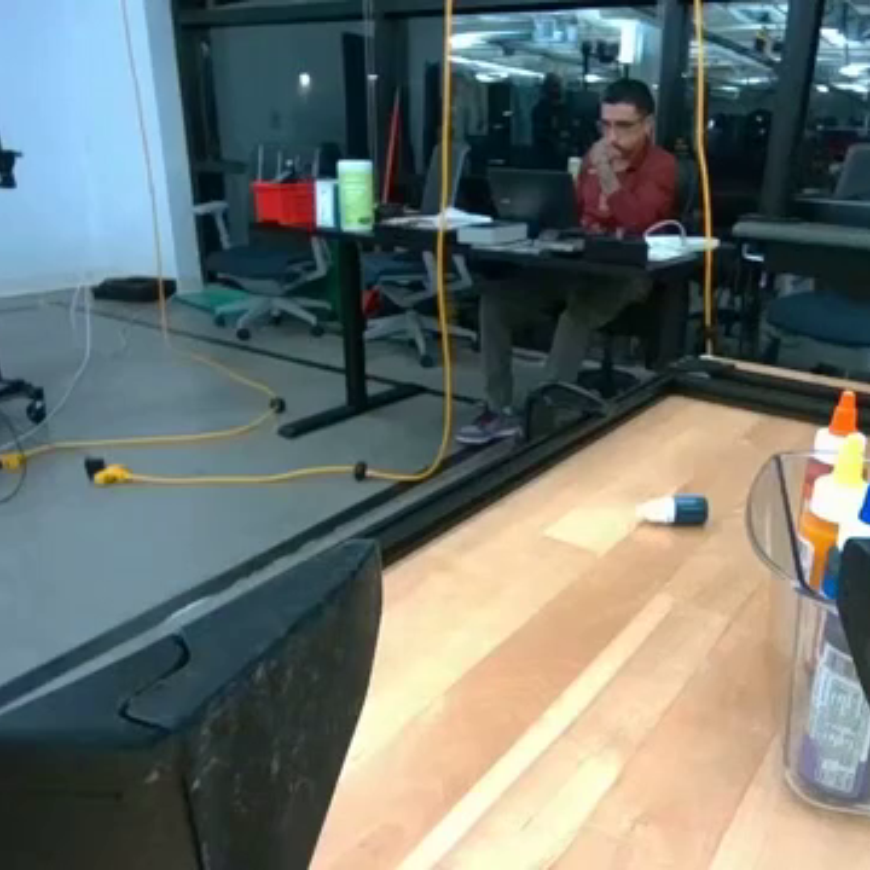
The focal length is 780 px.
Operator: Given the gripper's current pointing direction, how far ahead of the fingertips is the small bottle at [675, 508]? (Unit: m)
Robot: 0.402 metres
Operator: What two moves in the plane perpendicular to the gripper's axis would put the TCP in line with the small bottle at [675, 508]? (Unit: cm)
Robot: 7.9 centimetres right, 17.4 centimetres down
